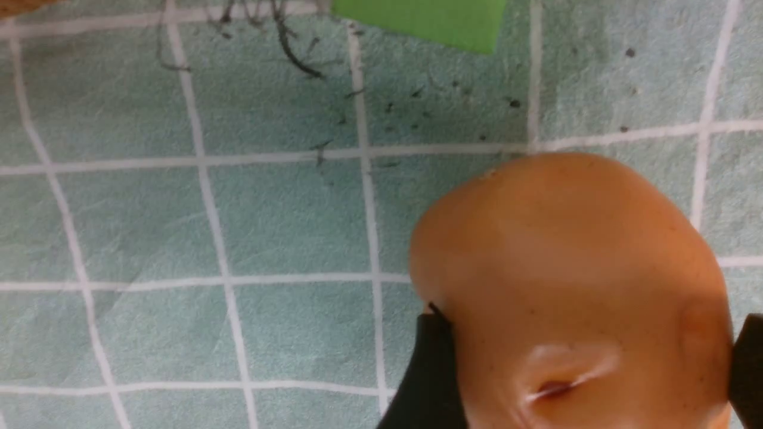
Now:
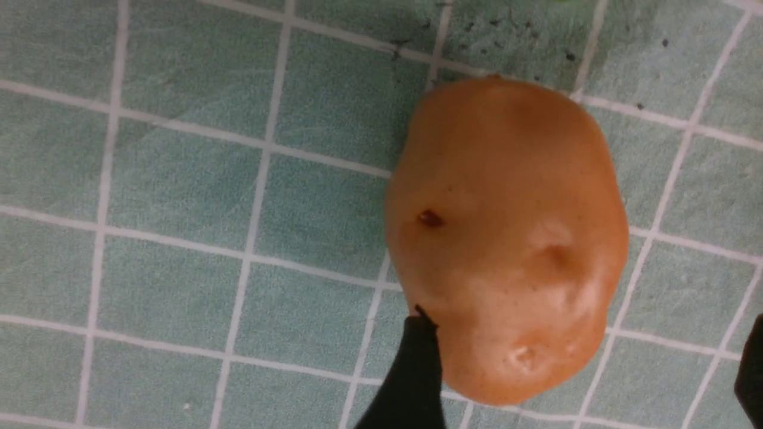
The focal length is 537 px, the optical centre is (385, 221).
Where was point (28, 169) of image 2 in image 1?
[38, 352]
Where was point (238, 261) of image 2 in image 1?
[240, 390]
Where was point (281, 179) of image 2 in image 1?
[251, 308]
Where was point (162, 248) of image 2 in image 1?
[169, 394]
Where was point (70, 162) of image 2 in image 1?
[67, 339]
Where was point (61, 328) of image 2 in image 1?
out of view
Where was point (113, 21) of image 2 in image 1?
[55, 210]
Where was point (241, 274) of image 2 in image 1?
[247, 402]
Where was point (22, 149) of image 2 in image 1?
[27, 338]
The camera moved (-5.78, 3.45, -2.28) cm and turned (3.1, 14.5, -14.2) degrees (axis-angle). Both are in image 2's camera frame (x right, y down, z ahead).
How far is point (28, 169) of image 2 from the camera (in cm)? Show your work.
Match in image 1: (38, 352)
Lens distortion: small
Without the rotation = (38, 352) rotated by (-3.1, -14.5, 14.2) degrees = (-238, 287)
Disparity in x = -238 - 28 = -266 px
Pixels from centre = -238 - 385 = -623 px
Depth = (focal length × move right - pixels from centre × move ahead) / disparity = (537 × (-5.78) - (-623) × (-2.28)) / (-266) = (-3103.86 - 1420.44) / (-266) = -4524.3 / (-266) = 17.0 cm
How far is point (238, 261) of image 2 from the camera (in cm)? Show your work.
Match in image 1: (240, 390)
Lens distortion: small
Without the rotation = (240, 390) rotated by (-3.1, -14.5, 14.2) degrees = (28, 380)
Disparity in x = 28 - 238 = -210 px
Pixels from centre = 28 - 385 = -357 px
Depth = (focal length × move right - pixels from centre × move ahead) / disparity = (537 × (-5.78) - (-357) × (-2.28)) / (-210) = (-3103.86 - 813.96) / (-210) = -3917.82 / (-210) = 18.7 cm
